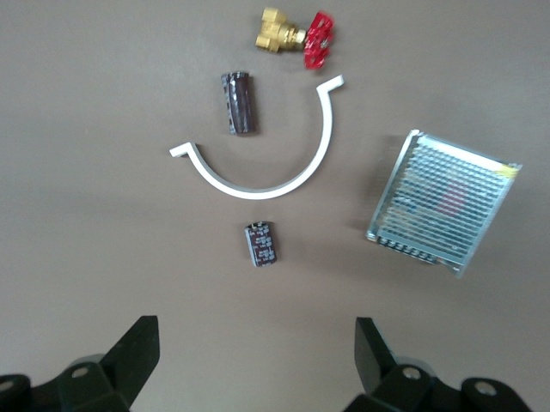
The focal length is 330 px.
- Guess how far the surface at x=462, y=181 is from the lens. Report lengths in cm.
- 32.7cm
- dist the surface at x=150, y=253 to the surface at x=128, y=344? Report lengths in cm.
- 32.1cm
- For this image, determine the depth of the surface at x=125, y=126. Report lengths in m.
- 0.387m
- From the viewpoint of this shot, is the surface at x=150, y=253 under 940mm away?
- Yes
